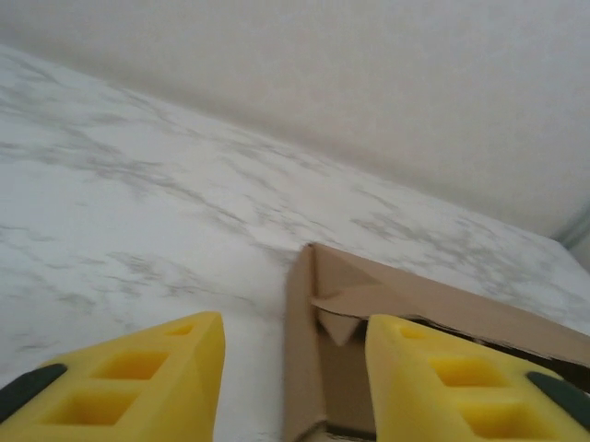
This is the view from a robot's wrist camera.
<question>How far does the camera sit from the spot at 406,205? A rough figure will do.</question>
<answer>Approximately 24 in</answer>
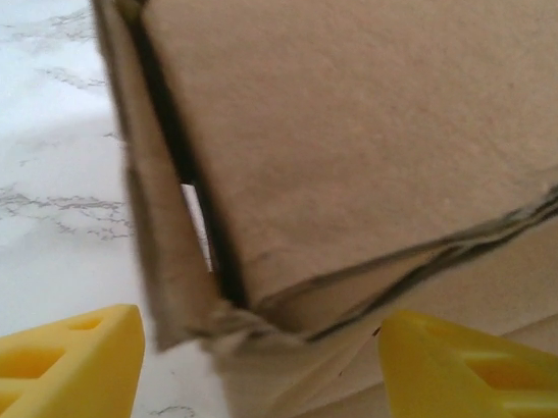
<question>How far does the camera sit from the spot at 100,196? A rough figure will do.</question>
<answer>Approximately 9 in</answer>
